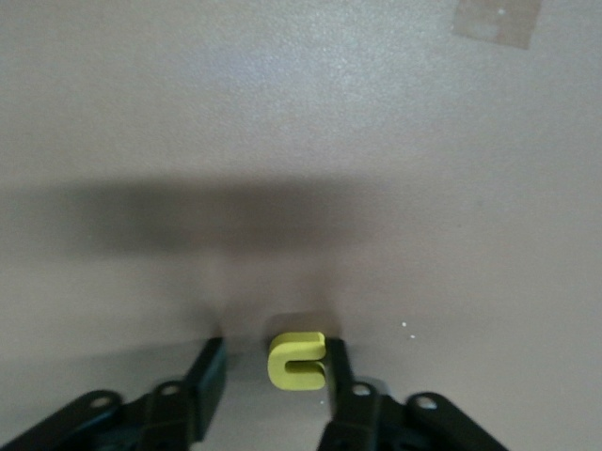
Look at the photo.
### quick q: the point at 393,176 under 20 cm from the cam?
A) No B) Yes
B) Yes

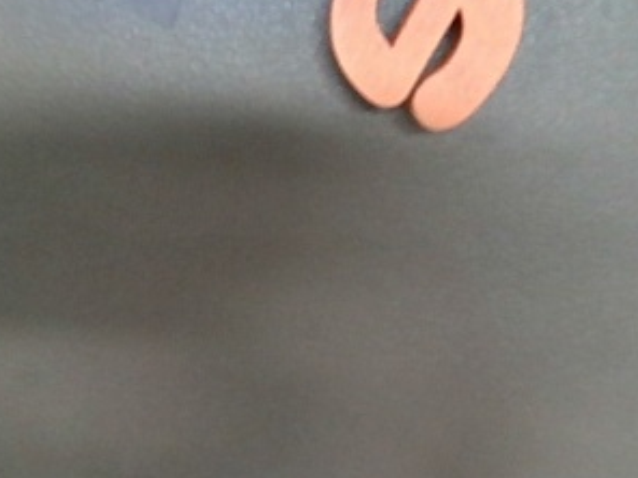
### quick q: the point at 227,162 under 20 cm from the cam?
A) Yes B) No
A) Yes

